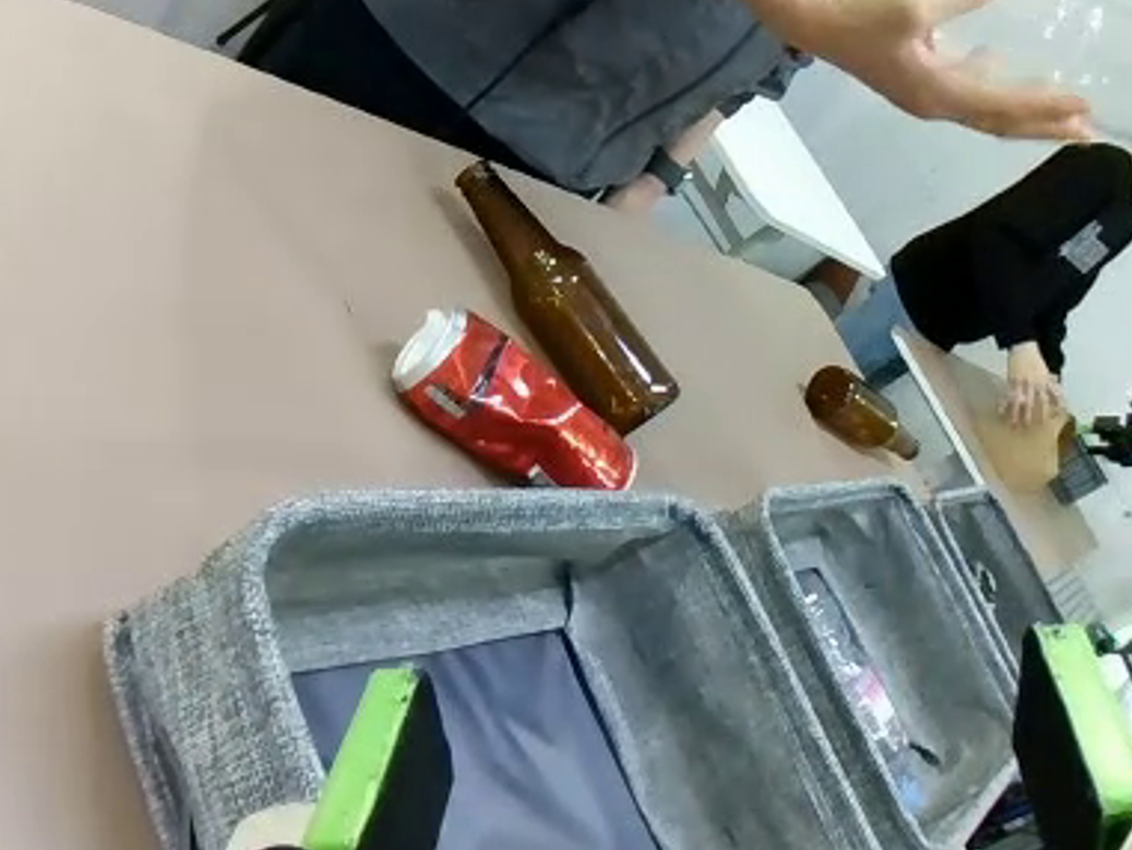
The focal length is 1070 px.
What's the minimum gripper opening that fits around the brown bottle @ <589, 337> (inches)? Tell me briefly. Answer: Something like 2.0 in.
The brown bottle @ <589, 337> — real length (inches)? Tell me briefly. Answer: Looks like 7.8 in.
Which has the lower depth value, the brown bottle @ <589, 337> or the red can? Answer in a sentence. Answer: That would be the red can.
